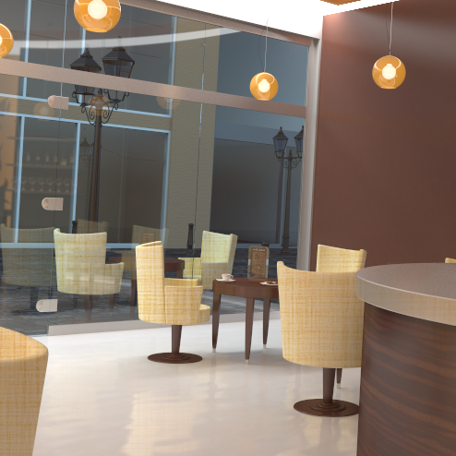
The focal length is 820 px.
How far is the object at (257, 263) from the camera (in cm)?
763.3
